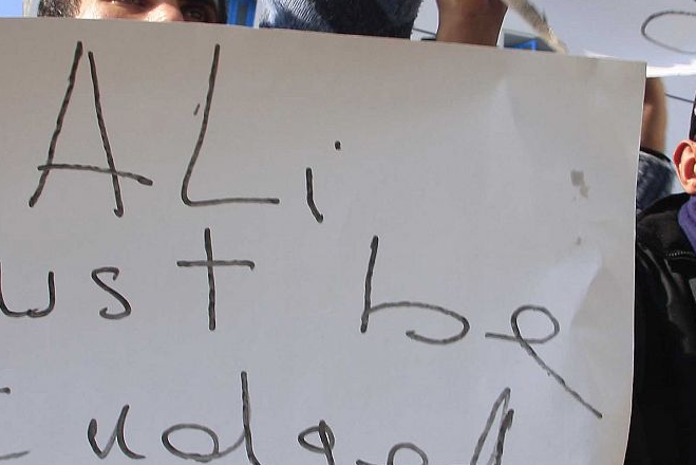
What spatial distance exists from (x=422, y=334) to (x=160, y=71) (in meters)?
0.45

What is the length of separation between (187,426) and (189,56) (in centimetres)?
44

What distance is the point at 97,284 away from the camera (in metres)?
1.47

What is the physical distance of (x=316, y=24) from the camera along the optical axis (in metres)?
1.79

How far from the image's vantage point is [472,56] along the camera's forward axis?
59.8 inches

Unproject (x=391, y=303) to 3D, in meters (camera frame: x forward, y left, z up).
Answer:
(1.45, -0.05, -0.08)

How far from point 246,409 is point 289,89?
387mm

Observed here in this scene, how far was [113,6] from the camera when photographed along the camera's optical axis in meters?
1.95

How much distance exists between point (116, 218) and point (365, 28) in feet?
1.62

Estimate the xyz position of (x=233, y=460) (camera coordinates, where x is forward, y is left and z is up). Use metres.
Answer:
(1.38, 0.12, -0.24)

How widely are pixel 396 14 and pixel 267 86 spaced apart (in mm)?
339

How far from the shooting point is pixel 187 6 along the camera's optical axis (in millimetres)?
1989

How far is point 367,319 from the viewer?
1440 millimetres

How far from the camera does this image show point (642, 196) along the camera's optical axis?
254 centimetres

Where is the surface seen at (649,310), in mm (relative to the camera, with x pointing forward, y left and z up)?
(1886, -447, -115)

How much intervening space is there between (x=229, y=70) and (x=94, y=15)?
1.66 ft

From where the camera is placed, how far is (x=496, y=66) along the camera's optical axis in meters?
1.52

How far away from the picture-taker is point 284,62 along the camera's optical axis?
153 cm
